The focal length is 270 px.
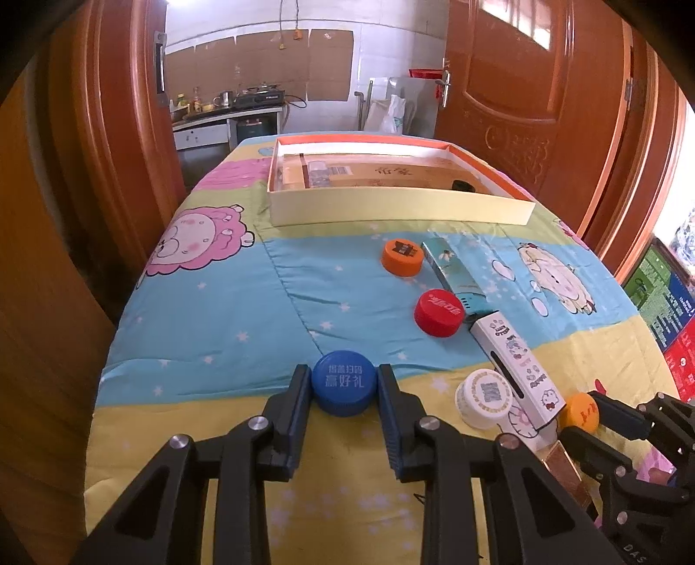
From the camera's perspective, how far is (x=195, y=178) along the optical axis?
5.369 ft

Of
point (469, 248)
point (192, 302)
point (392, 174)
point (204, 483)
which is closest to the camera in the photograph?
point (204, 483)

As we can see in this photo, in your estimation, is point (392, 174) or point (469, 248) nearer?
point (469, 248)

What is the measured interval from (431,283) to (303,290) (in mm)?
88

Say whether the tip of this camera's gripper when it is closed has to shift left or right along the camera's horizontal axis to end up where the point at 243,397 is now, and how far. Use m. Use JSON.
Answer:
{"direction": "left", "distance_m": 0.048}

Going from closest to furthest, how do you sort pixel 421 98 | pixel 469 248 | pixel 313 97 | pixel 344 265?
pixel 344 265
pixel 469 248
pixel 421 98
pixel 313 97

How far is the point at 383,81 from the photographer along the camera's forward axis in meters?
1.58

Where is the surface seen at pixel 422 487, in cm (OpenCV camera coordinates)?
(3.3, 7.9, 9.1)

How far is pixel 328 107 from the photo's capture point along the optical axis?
1.66 m

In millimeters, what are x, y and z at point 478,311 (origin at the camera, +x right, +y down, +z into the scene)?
(82, 5, 151)

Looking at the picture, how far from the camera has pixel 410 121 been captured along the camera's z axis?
144.5cm

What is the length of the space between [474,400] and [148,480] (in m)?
0.13

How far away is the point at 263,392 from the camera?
0.12m

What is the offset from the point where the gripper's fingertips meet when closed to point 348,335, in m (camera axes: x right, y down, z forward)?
(0.002, -0.017, 0.014)

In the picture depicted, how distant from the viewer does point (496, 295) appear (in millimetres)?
174

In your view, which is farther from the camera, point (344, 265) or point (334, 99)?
point (334, 99)

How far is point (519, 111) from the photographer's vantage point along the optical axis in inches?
20.14

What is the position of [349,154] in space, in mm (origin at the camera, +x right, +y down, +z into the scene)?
(7, -233, 371)

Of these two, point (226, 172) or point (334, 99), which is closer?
point (226, 172)

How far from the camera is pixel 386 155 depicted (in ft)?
1.24

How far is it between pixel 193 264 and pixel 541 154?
82.3cm

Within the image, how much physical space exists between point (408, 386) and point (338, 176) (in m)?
0.26

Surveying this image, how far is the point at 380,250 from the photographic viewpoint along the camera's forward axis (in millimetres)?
201

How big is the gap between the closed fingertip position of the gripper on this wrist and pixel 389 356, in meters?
0.03

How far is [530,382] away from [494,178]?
310mm

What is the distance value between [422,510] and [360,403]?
5.6 cm

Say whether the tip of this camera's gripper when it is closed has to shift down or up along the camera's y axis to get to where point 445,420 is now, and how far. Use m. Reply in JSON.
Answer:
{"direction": "down", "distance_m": 0.021}
